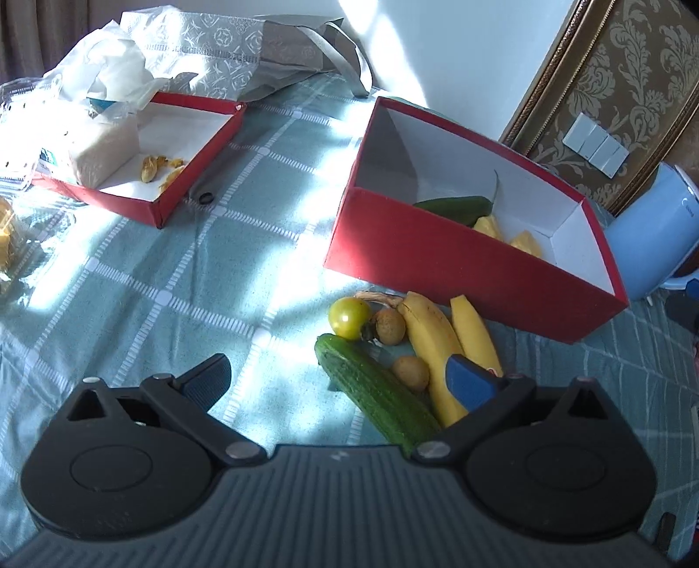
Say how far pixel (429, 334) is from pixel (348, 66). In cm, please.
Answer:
42.1 centimeters
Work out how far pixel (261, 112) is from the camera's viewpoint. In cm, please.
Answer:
40.6 centimeters
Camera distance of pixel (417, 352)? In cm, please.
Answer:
25.0 centimeters
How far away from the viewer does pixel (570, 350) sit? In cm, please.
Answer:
30.6 centimeters
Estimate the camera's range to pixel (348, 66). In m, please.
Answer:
0.431 meters
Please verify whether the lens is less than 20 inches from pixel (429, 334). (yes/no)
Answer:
yes
